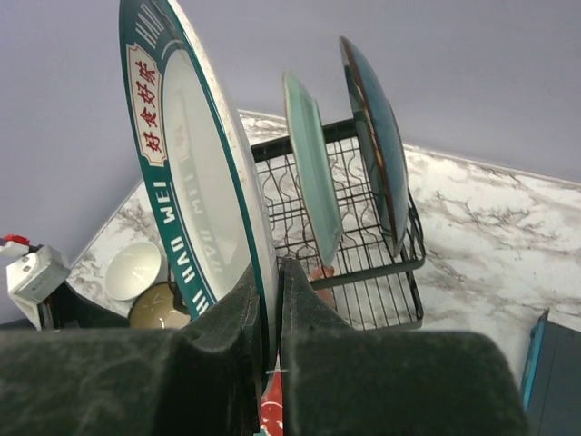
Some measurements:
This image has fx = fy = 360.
<question>Which has the lower depth value, pixel 150,225 or pixel 462,323?</question>
<answer>Pretty sure it's pixel 462,323.</answer>
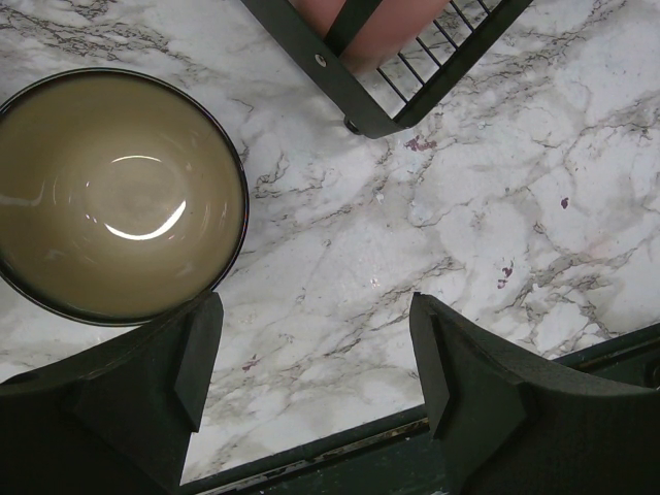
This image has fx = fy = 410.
<question>Which has the lower depth value, pixel 177,325 or pixel 42,144?</question>
<answer>Pretty sure it's pixel 177,325.</answer>
